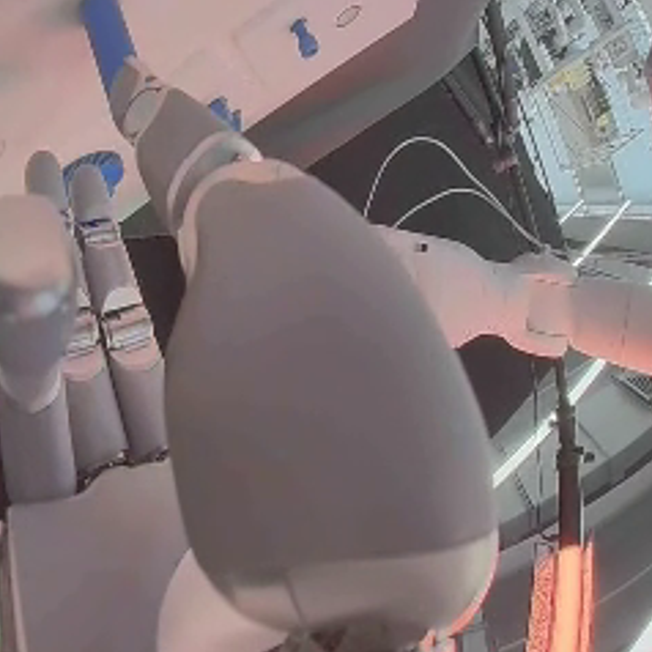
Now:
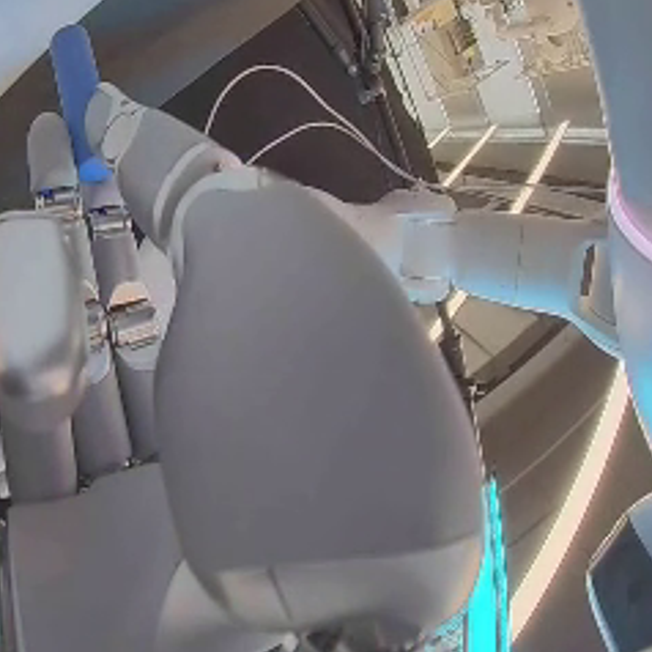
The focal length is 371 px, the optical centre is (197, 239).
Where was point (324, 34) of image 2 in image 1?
[464, 106]
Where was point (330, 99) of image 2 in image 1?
[471, 167]
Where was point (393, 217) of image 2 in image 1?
[520, 277]
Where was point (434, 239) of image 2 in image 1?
[554, 299]
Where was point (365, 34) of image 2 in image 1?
[500, 105]
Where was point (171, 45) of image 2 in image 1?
[346, 114]
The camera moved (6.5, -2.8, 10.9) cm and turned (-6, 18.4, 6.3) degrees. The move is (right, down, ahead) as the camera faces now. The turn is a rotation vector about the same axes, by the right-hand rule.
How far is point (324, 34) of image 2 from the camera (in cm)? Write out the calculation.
Same point in image 1: (464, 106)
Lens distortion: too large to triangulate
Depth ≈ 65.8 cm
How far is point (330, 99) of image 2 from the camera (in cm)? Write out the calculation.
Same point in image 1: (471, 167)
Lens distortion: too large to triangulate
Depth ≈ 66.6 cm
